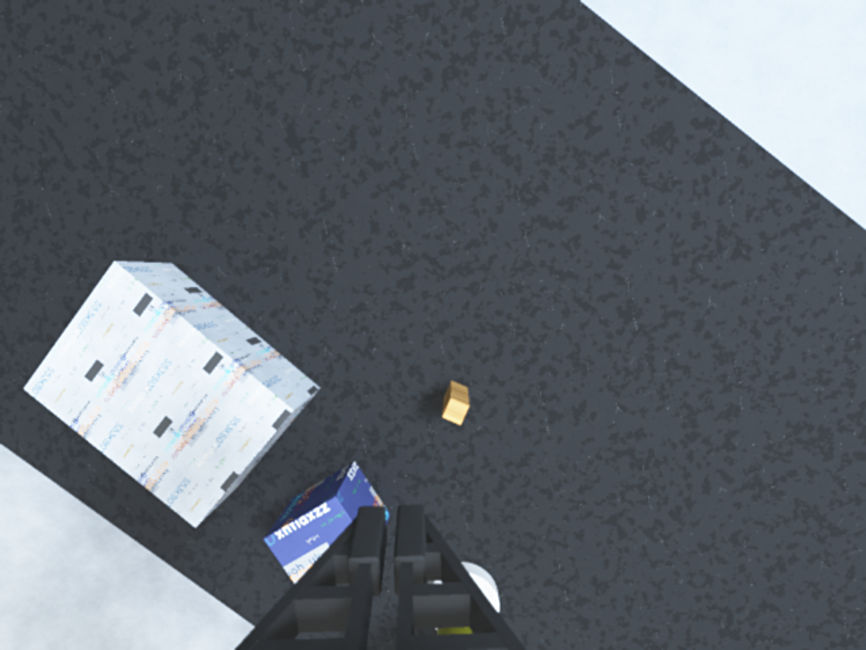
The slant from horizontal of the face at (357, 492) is 90°.
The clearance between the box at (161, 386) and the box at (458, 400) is 0.148 metres.
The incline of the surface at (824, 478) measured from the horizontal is 0°.
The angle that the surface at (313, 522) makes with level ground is 0°.
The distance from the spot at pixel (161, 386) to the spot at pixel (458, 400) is 0.298 metres.
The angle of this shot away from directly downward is 8°.
